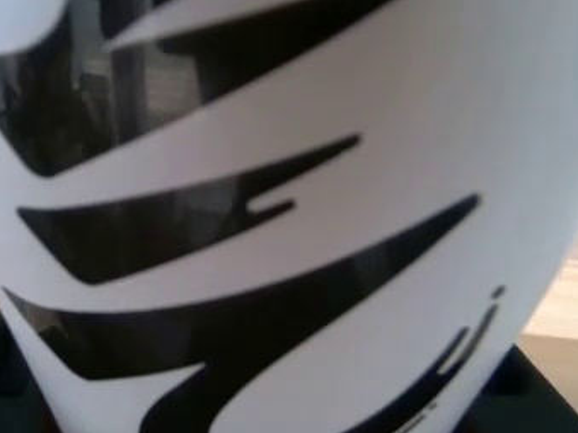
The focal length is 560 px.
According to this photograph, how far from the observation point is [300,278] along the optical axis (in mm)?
53

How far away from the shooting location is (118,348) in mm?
57

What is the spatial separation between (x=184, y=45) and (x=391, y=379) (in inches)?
1.63

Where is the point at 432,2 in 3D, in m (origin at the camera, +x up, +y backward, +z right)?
(0.016, -0.045, 0.010)

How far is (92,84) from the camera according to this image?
0.04m

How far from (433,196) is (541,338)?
638mm

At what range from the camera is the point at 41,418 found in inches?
2.83

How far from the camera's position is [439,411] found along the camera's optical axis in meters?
0.07

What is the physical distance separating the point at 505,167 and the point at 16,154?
43 millimetres

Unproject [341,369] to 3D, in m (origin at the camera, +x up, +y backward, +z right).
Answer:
(-0.016, -0.060, 0.005)

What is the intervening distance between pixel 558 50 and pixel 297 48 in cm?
2.1

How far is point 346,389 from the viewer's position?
6.2cm

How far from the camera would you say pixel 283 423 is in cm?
6.3

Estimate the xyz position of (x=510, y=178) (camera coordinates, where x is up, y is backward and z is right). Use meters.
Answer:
(0.003, -0.054, 0.019)

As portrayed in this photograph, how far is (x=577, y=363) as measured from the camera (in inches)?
23.23

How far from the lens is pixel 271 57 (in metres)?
0.04
